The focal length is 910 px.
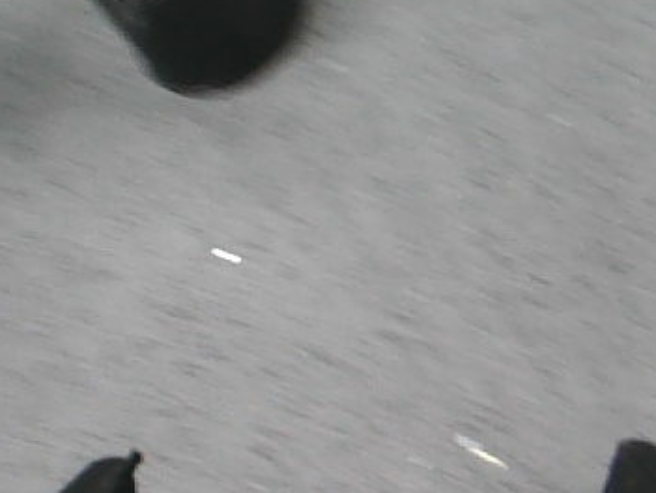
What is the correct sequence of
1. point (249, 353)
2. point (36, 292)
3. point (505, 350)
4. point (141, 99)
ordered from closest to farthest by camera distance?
1. point (505, 350)
2. point (249, 353)
3. point (36, 292)
4. point (141, 99)

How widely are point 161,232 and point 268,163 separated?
5.3cm

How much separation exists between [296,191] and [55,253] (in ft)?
0.36

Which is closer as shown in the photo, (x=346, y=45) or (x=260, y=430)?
(x=260, y=430)

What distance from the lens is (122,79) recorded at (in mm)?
438

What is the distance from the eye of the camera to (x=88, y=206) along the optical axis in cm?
40.8

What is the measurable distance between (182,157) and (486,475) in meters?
0.20

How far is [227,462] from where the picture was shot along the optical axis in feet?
1.08

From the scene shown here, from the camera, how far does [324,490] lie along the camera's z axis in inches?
12.24

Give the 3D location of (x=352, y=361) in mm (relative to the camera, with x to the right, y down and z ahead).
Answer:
(9, 42, 330)

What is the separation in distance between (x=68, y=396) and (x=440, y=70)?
0.20m

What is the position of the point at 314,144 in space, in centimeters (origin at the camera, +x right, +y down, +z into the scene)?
(-0.5, -4.2, 38.3)

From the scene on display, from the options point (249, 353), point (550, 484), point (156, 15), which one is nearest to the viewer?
point (550, 484)

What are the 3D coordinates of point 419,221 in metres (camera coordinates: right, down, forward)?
(0.035, -0.010, 0.349)

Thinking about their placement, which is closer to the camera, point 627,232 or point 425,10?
point 627,232

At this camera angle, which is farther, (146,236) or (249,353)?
(146,236)

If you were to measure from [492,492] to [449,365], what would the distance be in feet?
0.15

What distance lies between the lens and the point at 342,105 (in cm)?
38.8

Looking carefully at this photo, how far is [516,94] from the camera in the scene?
1.187 feet

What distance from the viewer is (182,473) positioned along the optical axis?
333 millimetres

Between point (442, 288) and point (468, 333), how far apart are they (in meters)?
0.02

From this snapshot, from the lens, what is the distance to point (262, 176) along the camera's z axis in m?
0.38

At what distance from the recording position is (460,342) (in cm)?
32.0
